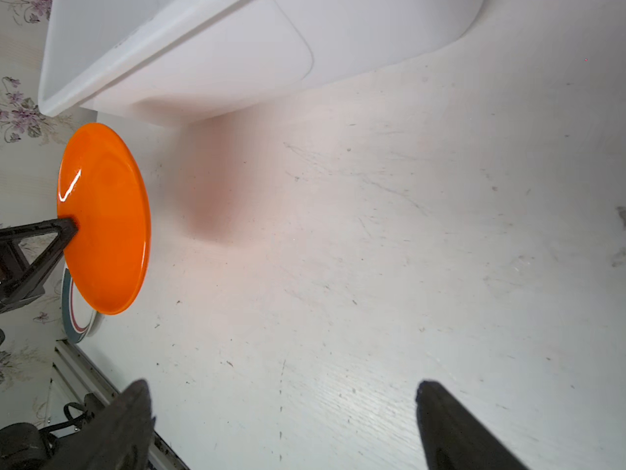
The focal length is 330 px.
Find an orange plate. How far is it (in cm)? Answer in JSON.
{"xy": [102, 193], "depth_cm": 31.3}
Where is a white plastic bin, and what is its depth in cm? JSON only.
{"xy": [207, 17], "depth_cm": 15.6}
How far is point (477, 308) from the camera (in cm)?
19.1
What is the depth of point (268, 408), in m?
0.286
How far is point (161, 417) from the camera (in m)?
0.395
